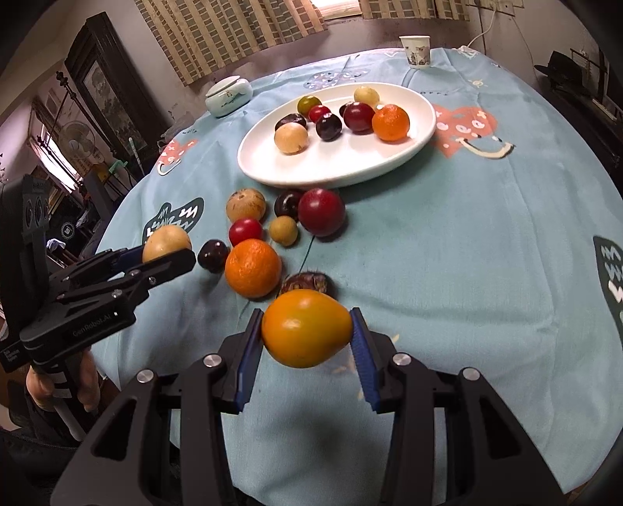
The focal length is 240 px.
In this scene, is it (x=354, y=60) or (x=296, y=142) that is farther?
(x=354, y=60)

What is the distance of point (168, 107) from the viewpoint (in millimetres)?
1272

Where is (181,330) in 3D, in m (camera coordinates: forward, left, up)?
(0.203, 0.124, -0.075)

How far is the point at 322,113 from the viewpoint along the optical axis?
0.29 m

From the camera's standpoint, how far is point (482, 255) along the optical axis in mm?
148

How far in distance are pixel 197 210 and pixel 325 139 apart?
0.655 feet

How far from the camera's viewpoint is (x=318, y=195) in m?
0.19

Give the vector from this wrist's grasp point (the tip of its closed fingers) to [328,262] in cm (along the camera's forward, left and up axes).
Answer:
(6.4, -1.5, 3.0)

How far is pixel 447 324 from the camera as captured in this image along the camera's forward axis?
0.440ft

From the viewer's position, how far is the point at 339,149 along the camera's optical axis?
265 mm

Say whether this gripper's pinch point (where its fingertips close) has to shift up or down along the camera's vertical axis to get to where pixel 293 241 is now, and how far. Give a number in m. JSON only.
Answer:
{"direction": "up", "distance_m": 0.048}

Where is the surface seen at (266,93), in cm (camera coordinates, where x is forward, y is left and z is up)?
(53.6, 11.2, 43.7)

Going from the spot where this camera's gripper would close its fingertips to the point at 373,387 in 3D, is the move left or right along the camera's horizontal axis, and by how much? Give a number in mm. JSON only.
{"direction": "right", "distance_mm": 20}

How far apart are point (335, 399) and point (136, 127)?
1902 millimetres

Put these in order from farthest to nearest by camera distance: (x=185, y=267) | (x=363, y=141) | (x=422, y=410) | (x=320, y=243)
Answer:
(x=363, y=141) > (x=320, y=243) > (x=185, y=267) > (x=422, y=410)

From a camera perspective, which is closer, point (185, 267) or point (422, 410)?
point (422, 410)

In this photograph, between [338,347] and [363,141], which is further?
[363,141]

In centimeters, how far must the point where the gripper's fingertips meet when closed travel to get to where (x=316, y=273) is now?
4.7

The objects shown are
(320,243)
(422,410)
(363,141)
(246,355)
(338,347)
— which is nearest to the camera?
(422,410)

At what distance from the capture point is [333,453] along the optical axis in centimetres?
10.9

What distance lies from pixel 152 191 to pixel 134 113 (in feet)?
4.54

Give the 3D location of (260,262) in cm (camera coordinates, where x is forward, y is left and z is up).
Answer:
(17.4, 3.5, -0.6)

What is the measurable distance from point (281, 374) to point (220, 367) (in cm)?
9.5

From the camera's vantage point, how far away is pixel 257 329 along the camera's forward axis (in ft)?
0.34

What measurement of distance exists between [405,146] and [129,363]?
15.66 inches

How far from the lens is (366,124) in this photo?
25.2cm

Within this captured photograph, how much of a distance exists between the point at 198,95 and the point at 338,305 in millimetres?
1674
